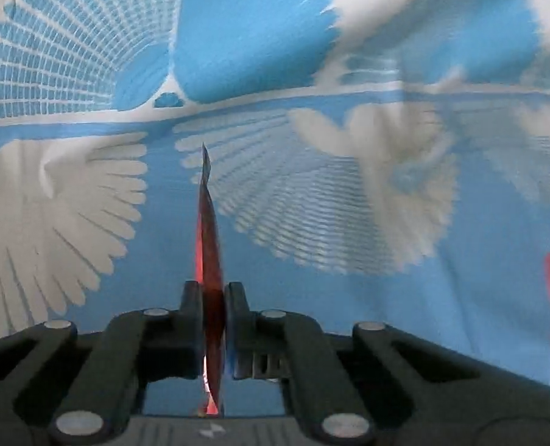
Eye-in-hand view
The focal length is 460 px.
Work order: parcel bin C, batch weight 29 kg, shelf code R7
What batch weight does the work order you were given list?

The work order lists a batch weight of 29 kg.

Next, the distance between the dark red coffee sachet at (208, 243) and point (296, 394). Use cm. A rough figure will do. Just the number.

8

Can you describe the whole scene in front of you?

My black gripper is at the bottom of the view, with a thin, pointed red item standing upright between its jaws. Behind it is a blue fabric with large white and pale fan-like or petal-like patterns. Part of the fabric on the right looks blurry.

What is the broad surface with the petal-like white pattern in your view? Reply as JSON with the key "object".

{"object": "patterned fabric"}

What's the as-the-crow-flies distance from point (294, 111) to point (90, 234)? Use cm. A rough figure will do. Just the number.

18

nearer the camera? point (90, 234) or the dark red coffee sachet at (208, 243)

dark red coffee sachet at (208, 243)

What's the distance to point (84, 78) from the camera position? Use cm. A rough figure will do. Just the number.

30

